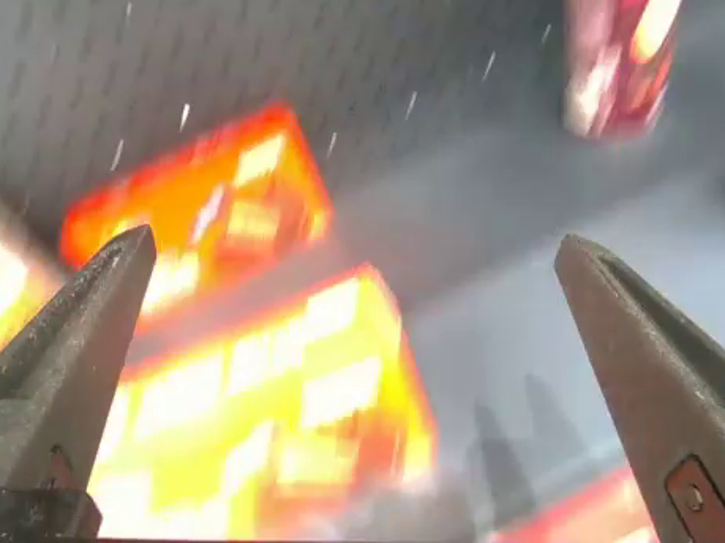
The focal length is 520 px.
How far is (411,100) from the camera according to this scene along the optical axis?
0.426 m

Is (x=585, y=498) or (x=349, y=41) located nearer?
(x=585, y=498)

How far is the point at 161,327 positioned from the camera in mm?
390

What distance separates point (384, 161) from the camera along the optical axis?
442 millimetres

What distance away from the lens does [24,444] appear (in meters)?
0.061

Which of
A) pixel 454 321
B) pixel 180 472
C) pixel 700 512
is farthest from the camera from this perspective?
pixel 454 321

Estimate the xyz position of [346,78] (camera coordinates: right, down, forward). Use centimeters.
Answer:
(-1.3, -14.8, 39.9)

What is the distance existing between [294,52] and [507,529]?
0.327 m

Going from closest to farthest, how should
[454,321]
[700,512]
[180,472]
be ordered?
1. [700,512]
2. [180,472]
3. [454,321]

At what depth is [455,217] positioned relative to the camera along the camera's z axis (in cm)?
37.7

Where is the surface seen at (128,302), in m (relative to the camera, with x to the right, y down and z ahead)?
(-0.047, 0.006, 0.099)

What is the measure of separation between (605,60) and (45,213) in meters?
0.411

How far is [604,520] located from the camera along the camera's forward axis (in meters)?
0.234

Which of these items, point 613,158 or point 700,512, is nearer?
point 700,512

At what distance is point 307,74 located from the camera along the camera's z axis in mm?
387

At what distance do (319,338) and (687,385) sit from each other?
14.9 cm

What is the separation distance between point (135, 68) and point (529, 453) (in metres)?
0.336

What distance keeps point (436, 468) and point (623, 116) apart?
0.909ft

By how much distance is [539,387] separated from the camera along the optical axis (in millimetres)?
278

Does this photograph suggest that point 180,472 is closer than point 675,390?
No

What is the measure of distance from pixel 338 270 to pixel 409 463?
0.161 meters

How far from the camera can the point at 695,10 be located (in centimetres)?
47.3

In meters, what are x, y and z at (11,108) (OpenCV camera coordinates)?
(-0.233, -0.109, 0.323)
